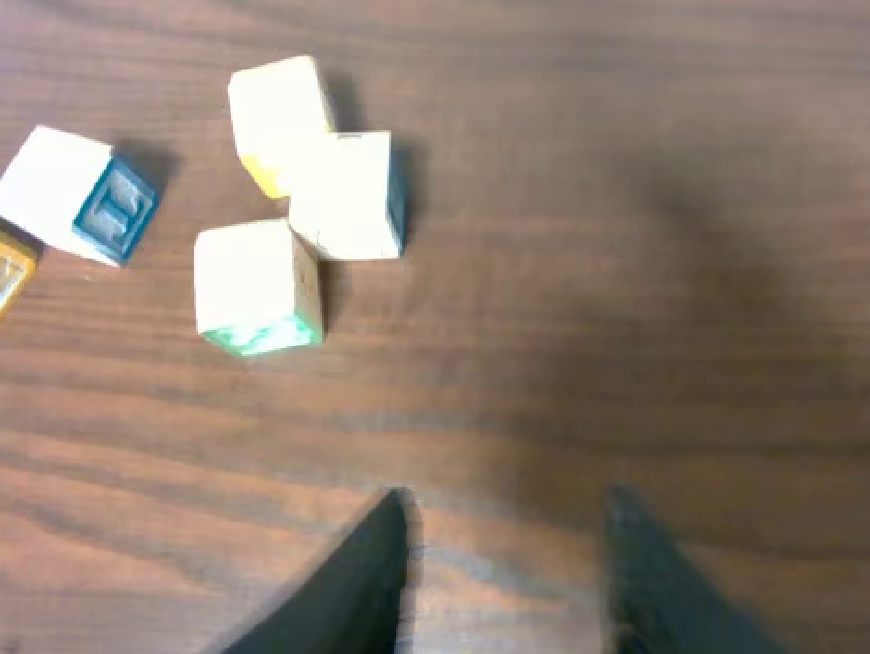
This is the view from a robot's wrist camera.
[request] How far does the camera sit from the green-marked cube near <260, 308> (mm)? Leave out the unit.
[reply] 175
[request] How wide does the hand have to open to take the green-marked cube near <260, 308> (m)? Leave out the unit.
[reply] 0.037
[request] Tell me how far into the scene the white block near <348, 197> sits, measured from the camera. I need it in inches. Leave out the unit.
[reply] 7.4
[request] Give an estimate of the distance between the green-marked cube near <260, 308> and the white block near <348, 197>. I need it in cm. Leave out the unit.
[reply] 4.3
